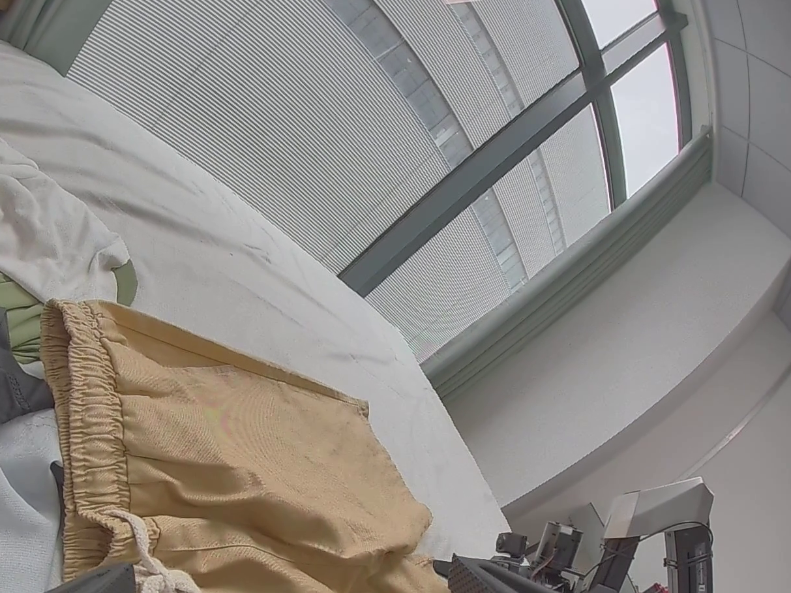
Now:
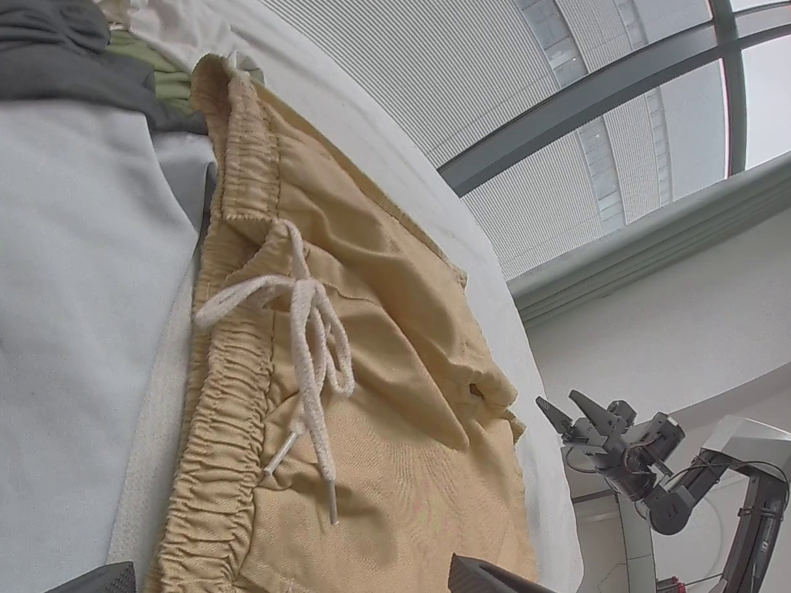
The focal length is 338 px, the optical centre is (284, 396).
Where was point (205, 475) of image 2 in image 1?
out of view
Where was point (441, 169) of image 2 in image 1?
[347, 270]
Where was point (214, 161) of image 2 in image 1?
[59, 449]
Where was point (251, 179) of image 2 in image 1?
[96, 466]
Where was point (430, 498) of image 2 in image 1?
out of view
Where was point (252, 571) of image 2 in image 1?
out of view
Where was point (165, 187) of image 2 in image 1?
[14, 497]
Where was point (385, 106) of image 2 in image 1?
[285, 224]
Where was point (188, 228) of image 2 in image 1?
[44, 527]
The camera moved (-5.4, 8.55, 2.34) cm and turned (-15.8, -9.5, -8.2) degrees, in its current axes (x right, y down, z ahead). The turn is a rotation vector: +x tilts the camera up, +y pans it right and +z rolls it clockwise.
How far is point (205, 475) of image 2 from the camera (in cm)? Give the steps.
In image 1: out of view, so can't triangulate
Depth by eye: about 11.1 cm
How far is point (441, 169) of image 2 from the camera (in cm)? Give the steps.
In image 1: (347, 270)
Lens distortion: too large to triangulate
Depth by eye: about 119.0 cm
